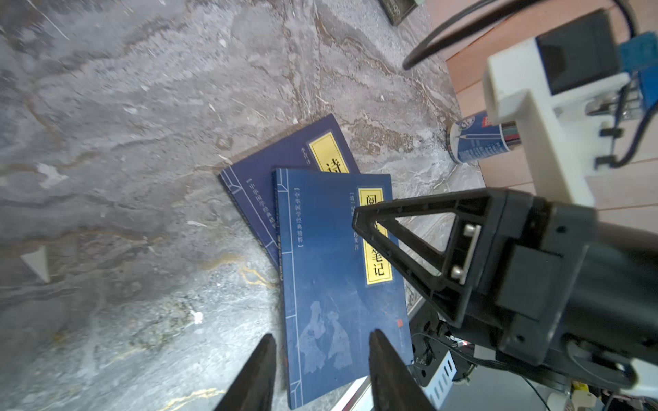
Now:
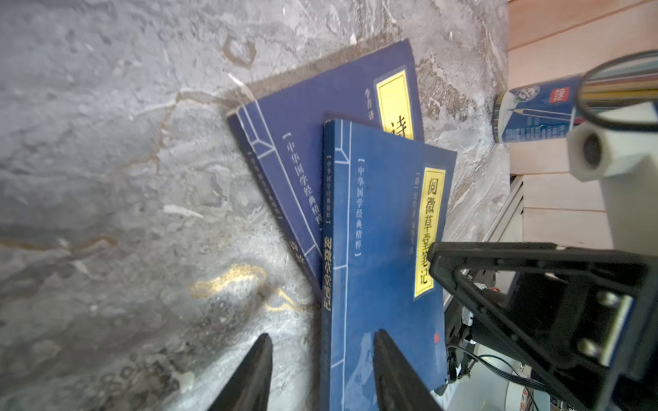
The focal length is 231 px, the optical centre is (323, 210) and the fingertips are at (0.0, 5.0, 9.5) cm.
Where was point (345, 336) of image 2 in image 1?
[295, 298]
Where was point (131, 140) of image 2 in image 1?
[173, 191]
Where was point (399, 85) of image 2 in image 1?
[327, 141]
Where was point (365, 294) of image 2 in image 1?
[311, 273]
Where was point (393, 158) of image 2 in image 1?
[325, 185]
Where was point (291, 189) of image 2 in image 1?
[254, 209]
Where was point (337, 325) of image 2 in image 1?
[288, 290]
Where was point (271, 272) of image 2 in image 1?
[248, 259]
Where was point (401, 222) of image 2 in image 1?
[342, 226]
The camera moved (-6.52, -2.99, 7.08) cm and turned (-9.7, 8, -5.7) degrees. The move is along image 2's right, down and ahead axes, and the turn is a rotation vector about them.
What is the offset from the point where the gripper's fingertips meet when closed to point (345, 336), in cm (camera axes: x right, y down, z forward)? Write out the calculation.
Match in image 1: (295, 298)
Lens distortion: small
With the camera's turn undone = (295, 298) rotated by (9.7, -8, 5.7) degrees = (257, 253)
Shift in x = 257 − 345 = -88 px
Pixels from centre = 257 − 323 = -66 px
Depth = (focal length × move right − pixels from centre × move ahead) / shift = (231 × (-6.52) − (-66) × 7.08) / (-88) = (-1506.12 − (-467.28)) / (-88) = -1038.84 / (-88) = 11.8 cm
Right of the camera ≈ 1.1 cm
Down from the camera ≈ 6.1 cm
From the fingertips = (right, down, depth) − fingertips = (1.1, 6.1, 11.8) − (0.0, 5.0, 9.5) = (1.1, 1.1, 2.3) cm
Between the fingers? no
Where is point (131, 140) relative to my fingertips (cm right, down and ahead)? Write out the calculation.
Match in image 1: (173, 191)
Lens distortion: small
With the camera's turn undone = (173, 191) rotated by (9.7, -8, 5.7) degrees = (120, 127)
Shift in y = 127 − 140 = -13 px
Pixels from centre = 127 − 210 = -83 px
Depth = (focal length × move down − pixels from centre × move ahead) / shift = (231 × (-2.99) − (-83) × 7.08) / (-13) = (-690.69 − (-587.64)) / (-13) = -103.05 / (-13) = 7.9 cm
Right of the camera = (x − centre x) × depth / focal length = (131 − 323) × 7.9 / 231 = -6.6 cm
Down from the camera = (y − centre y) × depth / focal length = (140 − 210) × 7.9 / 231 = -2.4 cm
From the fingertips = (right, down, depth) − fingertips = (-6.6, -2.4, 7.9) − (0.0, 5.0, 9.5) = (-6.6, -7.4, -1.6) cm
Between the fingers? no
